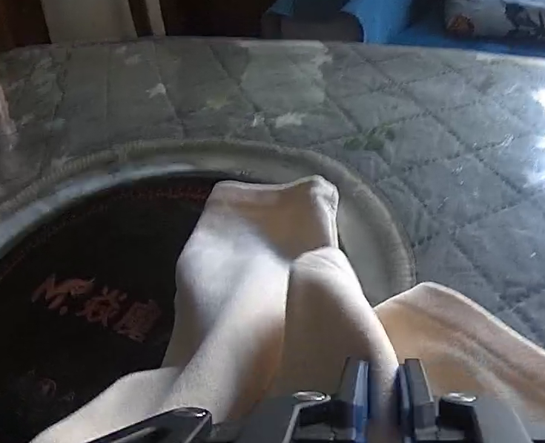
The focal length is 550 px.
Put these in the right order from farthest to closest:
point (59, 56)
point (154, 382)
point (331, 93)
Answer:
point (59, 56) → point (331, 93) → point (154, 382)

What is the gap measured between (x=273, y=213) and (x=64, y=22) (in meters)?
2.469

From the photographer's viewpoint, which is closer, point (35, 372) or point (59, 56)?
point (35, 372)

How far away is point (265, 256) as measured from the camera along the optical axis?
10.15 inches

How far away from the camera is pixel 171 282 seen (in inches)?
10.88

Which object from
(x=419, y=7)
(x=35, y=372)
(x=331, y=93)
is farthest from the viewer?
(x=419, y=7)

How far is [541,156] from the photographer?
0.978 feet

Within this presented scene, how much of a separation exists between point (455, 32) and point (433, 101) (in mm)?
1096

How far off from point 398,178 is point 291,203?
0.065 meters

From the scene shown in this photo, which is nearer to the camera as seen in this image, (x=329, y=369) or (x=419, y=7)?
(x=329, y=369)

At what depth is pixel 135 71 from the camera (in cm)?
53.3

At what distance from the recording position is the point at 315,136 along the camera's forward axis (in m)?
0.360

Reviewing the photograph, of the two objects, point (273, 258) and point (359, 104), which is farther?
point (359, 104)

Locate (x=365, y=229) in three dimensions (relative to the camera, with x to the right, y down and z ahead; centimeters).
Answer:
(4.7, 0.4, 27.5)

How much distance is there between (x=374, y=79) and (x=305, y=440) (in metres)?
0.367

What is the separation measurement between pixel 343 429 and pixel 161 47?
0.555m

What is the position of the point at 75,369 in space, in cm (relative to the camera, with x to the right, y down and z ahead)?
(-9.5, 6.7, 24.1)

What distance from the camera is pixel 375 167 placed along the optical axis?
0.318 metres

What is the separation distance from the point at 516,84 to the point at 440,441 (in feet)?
1.178

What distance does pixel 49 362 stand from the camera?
0.247 metres

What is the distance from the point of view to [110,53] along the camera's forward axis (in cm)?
60.4

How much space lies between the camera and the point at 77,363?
0.798 ft

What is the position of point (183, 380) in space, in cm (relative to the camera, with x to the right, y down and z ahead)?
(-2.9, 4.9, 16.8)
